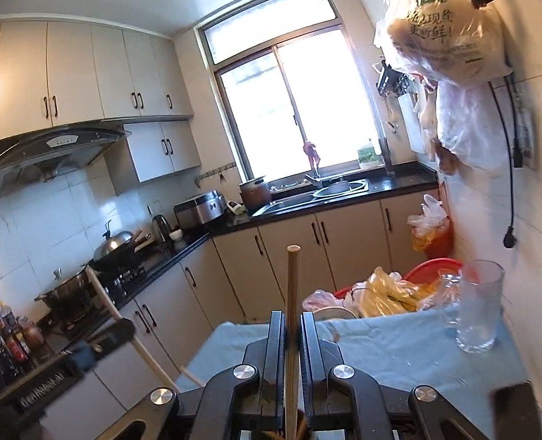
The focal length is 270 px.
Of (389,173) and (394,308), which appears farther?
(389,173)

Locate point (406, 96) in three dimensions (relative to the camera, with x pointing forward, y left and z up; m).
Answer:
(1.259, -0.747, 0.734)

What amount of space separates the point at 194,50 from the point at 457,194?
226.1 cm

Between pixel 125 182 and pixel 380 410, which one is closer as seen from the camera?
pixel 380 410

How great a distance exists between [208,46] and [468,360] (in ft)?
8.68

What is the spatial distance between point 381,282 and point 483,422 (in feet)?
2.00

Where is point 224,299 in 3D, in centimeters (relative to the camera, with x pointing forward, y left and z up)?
(172.7, 32.0, -53.6)

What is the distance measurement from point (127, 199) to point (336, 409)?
6.718 ft

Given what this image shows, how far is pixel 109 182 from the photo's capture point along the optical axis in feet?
5.41

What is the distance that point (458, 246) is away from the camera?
97.9 cm

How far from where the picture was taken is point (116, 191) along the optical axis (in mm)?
1676

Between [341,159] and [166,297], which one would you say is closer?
[166,297]

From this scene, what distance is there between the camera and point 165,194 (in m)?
2.17

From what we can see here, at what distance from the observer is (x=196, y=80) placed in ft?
6.60

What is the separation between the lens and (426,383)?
312mm

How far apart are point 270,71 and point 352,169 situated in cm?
104.5

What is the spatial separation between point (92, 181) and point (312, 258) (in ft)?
5.13

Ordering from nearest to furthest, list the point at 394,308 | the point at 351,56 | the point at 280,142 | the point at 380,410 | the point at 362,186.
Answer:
the point at 380,410 → the point at 394,308 → the point at 362,186 → the point at 351,56 → the point at 280,142

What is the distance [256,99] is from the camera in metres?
2.05

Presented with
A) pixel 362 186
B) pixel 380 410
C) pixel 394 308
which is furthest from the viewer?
pixel 362 186

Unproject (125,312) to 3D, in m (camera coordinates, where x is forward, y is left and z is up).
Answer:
(1.025, 0.668, -0.399)

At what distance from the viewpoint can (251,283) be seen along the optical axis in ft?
5.82

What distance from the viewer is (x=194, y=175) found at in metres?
2.29
